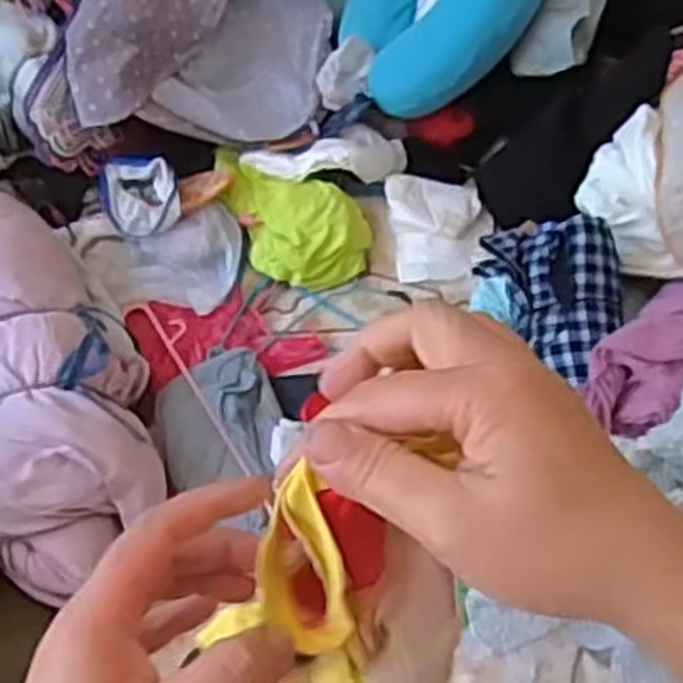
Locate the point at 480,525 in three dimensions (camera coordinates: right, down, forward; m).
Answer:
(0.042, 0.056, 0.292)

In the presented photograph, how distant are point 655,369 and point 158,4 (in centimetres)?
73.5

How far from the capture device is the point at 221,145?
1.224 m

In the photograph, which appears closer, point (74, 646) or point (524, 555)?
point (524, 555)

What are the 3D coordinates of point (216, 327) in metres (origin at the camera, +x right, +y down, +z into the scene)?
(-0.140, -0.015, 1.107)

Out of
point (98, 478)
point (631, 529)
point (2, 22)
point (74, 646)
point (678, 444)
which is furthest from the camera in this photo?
point (2, 22)

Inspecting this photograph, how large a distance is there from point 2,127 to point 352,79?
465 millimetres

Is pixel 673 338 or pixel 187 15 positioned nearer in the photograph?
pixel 673 338

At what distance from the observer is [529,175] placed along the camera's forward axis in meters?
1.131

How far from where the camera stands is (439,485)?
0.301m

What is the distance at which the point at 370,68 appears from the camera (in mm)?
1235

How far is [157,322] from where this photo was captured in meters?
1.092

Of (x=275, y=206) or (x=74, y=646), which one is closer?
(x=74, y=646)

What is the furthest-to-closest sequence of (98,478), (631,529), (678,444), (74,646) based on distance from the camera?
(98,478) > (678,444) > (74,646) > (631,529)

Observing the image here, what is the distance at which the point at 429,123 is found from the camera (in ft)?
4.120

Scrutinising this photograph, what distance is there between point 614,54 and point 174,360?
65.6 centimetres

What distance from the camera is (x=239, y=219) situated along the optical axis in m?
1.177

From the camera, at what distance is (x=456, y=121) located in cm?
123.0

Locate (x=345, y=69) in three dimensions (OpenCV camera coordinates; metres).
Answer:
(0.006, -0.339, 1.250)

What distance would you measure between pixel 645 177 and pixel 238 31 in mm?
564

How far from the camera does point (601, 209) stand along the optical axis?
1.038 m

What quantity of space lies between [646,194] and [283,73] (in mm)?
517

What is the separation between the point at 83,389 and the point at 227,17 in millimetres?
583
